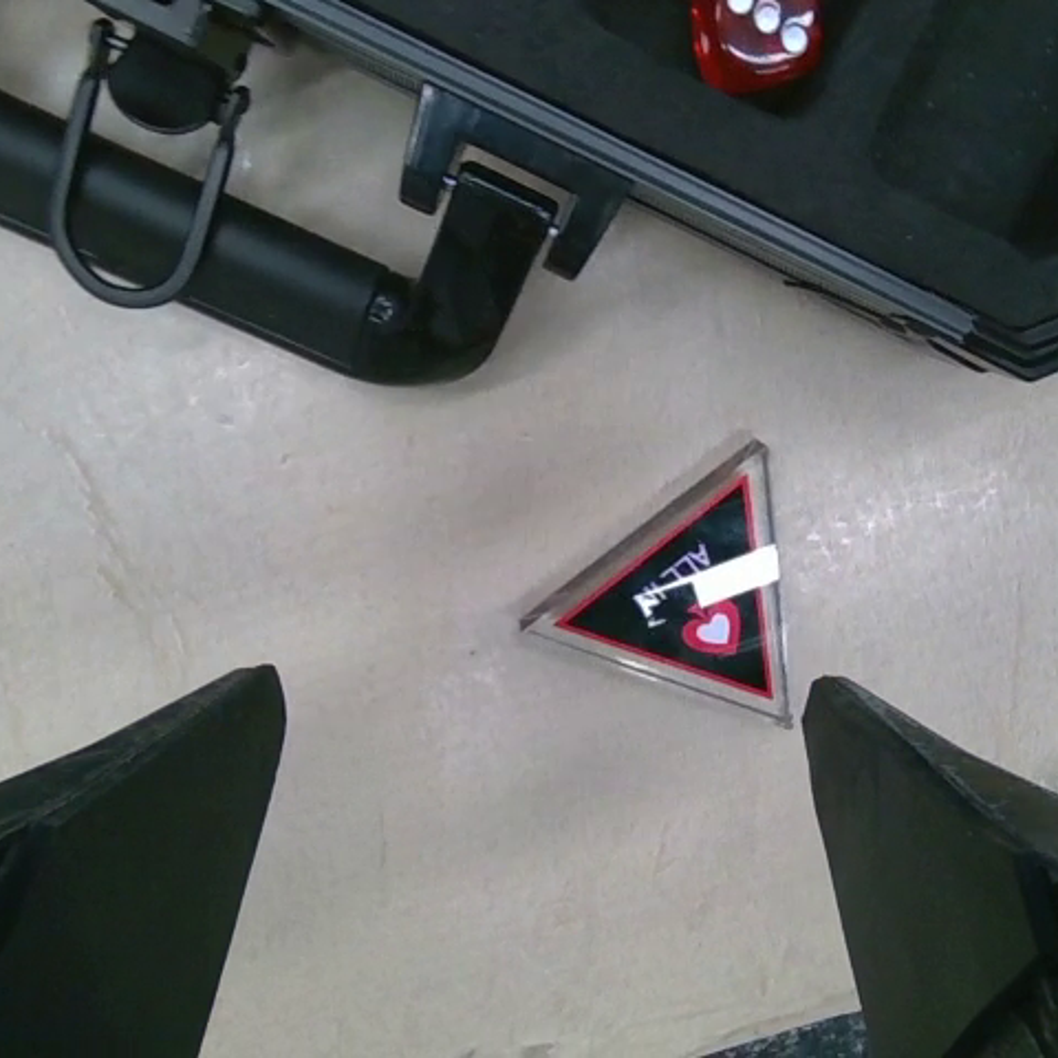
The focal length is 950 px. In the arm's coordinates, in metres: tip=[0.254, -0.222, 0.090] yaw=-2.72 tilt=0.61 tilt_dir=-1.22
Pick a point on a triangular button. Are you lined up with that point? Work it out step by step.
Triangular button: pixel (664, 607)
Where the gripper would land if it went straight down: (539, 560)
Gap right in the image ≈ 0.030 m
Gap up in the image ≈ -0.010 m
Image right, in the arm's axes = (cos(yaw), sin(yaw)) = (cos(-2.72), sin(-2.72)) = (-0.912, -0.409)
Image up, in the arm's axes = (-sin(yaw), cos(yaw)) = (0.409, -0.912)
Move = gap right × image right + gap up × image up = 0.030 × (-0.912, -0.409) + (-0.010) × (0.409, -0.912) = (-0.031, -0.003) m
Target = tip + move = (0.254, -0.222) + (-0.031, -0.003) = (0.223, -0.225) m
Length of the move = √((-0.031)² + (-0.003)²) = 0.031 m
Lined up (within 0.02 m)? 0.031 ≥ 0.02, so no
